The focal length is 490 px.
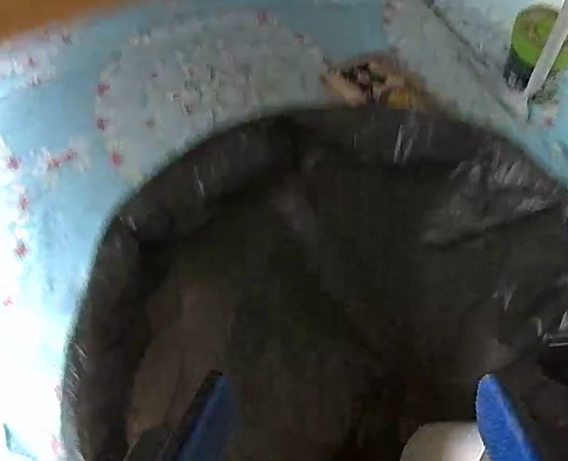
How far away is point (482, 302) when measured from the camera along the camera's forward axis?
25.0 centimetres

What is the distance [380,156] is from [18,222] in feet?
0.90

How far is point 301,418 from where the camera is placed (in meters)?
0.29

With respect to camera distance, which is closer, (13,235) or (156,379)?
(156,379)

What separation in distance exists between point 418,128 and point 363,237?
6.3cm

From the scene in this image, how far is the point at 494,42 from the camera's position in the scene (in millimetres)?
506

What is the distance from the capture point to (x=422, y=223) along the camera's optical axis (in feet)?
0.76

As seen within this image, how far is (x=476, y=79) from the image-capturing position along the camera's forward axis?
1.552ft

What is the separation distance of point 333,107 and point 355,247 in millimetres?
78

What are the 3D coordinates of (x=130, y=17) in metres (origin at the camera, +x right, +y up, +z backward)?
(-0.158, 0.210, -0.441)

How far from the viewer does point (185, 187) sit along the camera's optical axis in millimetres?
172

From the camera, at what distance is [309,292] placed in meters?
0.26

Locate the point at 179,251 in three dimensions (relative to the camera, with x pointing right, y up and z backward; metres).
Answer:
(-0.040, -0.008, -0.186)

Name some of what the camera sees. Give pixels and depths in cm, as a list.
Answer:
- white table leg [565,25]: 34.9 cm
- round bin [137,208]: 16.5 cm
- flat brown packet [369,81]: 43.4 cm
- light blue patterned mat [201,89]: 40.2 cm

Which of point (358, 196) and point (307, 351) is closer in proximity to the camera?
point (358, 196)

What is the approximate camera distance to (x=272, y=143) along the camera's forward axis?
18.5 cm

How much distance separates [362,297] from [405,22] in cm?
35.9

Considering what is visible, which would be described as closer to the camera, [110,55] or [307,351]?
[307,351]
